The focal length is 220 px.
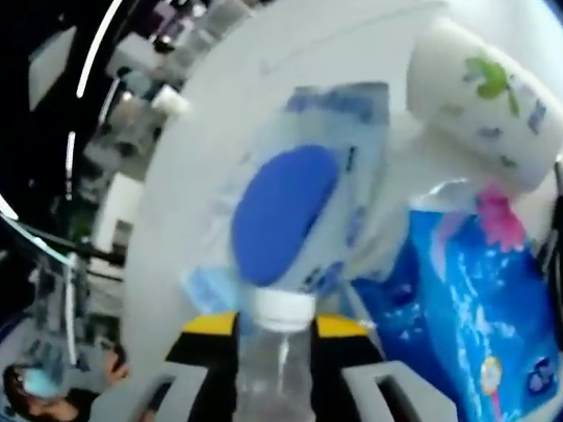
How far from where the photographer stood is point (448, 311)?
6.0 cm

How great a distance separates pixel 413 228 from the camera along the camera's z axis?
72 millimetres

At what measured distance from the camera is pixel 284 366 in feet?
0.403

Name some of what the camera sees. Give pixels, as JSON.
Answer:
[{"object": "glossy blue tissue pack", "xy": [479, 317]}]

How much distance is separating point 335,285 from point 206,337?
73 mm

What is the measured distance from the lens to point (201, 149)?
0.323 meters

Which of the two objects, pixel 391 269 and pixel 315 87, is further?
pixel 315 87

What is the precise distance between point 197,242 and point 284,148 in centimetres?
14.6

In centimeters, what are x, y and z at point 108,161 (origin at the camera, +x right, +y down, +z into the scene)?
(-324.6, -96.6, 315.9)

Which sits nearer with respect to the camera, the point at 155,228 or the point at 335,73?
the point at 335,73

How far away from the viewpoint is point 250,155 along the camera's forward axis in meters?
0.200

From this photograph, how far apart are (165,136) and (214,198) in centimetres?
43.7

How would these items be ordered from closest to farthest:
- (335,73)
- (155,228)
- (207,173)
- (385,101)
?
(385,101) → (335,73) → (207,173) → (155,228)

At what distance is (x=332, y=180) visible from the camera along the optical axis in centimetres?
13.9

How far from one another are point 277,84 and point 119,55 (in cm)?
474.3

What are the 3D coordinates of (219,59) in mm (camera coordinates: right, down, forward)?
(-179, -451, 523)

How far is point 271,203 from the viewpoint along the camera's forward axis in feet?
0.537

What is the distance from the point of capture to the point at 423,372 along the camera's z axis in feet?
0.187
